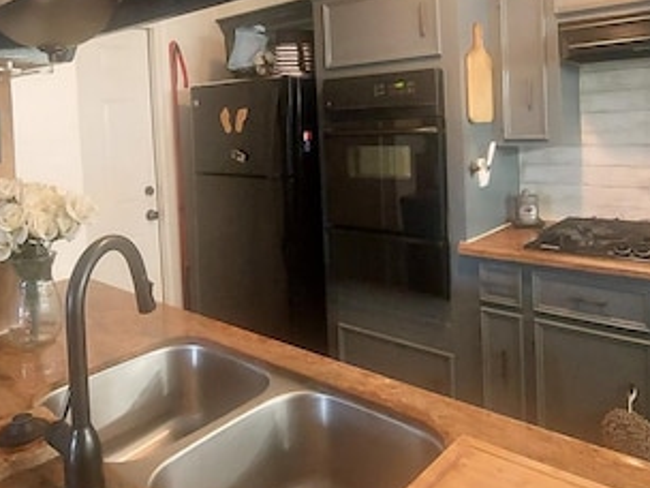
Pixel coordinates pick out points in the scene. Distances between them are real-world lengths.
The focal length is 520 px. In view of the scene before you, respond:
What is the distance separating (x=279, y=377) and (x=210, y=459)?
0.23m

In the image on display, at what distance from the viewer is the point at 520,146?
7.74ft

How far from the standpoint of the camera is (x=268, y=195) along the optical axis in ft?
8.37

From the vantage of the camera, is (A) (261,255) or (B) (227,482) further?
(A) (261,255)

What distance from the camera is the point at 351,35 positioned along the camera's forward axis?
2124mm

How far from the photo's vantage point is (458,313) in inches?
84.7

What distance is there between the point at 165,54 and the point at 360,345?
192 centimetres

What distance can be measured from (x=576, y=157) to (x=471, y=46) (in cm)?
72

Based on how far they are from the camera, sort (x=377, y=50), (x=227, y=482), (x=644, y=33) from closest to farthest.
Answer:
(x=227, y=482)
(x=644, y=33)
(x=377, y=50)

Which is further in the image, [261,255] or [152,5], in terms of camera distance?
[261,255]

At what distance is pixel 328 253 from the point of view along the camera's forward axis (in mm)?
2450

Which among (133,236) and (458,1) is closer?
(458,1)

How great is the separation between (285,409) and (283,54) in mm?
1822

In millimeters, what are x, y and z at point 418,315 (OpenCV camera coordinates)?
(366, 259, 2268)

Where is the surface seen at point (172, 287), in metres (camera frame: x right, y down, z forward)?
(-0.93, 0.23, 3.19)

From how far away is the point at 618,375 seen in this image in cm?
188

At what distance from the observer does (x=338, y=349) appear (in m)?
2.54

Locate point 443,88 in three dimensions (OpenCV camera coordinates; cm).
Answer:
(45, -61, 197)

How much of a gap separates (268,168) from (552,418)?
1501 mm

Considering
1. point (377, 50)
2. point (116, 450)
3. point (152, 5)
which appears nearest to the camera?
point (152, 5)

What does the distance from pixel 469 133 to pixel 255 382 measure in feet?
4.13

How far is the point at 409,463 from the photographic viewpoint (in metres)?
1.05

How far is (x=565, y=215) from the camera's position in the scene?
7.77 ft
